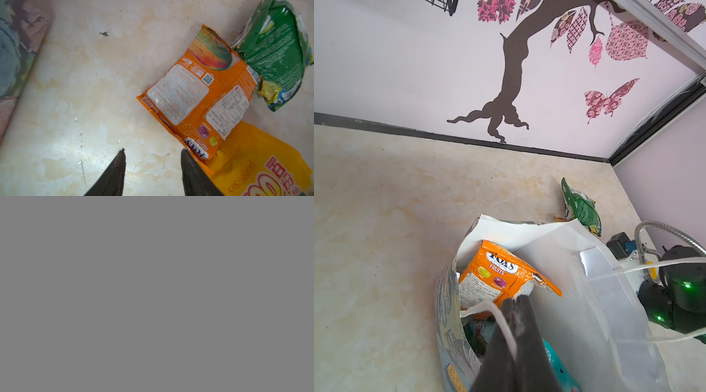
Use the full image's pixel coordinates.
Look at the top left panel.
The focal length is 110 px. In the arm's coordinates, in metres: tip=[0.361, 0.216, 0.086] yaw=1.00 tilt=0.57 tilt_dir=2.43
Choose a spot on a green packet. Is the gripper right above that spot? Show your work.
Green packet: at (275, 50)
Where the gripper would land: (147, 133)
Offset right in the picture: about 0.172 m
Offset up in the picture: about 0.107 m
Picture right, in the arm's axes = (cos(yaw), sin(yaw)) = (cos(1.00), sin(1.00)) = (0.540, 0.841)
Picture up, in the arm's axes = (-sin(yaw), cos(yaw)) = (-0.841, 0.540)
Move = offset right * picture right + offset up * picture up = 0.172 * (0.540, 0.841) + 0.107 * (-0.841, 0.540) = (0.003, 0.202) m
Target = tip + move = (0.361, 0.216) + (0.003, 0.202) = (0.364, 0.418) m
Distance to move = sqrt(0.003^2 + 0.202^2) = 0.202 m
Lined up (within 0.02 m)? 0.202 >= 0.02, so no
